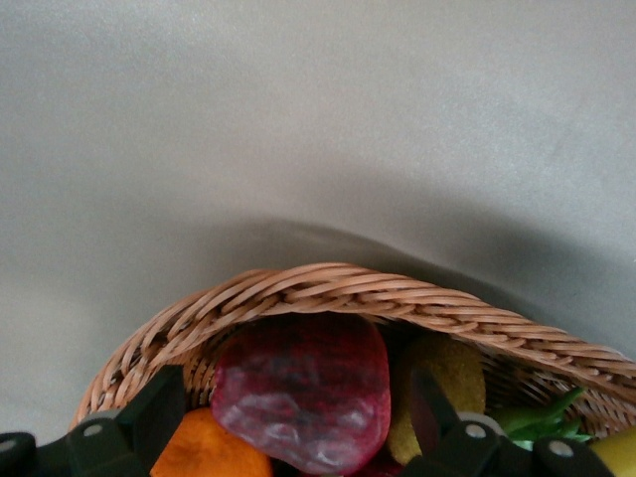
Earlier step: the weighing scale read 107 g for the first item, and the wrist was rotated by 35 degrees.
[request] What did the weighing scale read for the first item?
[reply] 107 g
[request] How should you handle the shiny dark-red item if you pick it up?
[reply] Grip it gently around its sides, since its rounded, glossy surface could slip or bruise.
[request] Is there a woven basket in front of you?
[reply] Yes, there is a woven wicker basket in view.
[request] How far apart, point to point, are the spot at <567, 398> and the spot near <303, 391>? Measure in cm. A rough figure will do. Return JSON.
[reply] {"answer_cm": 15}
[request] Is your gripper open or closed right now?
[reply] My gripper is open, with its two black fingers spread apart.
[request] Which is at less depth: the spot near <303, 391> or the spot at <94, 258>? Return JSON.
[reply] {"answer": "spot near <303, 391>"}
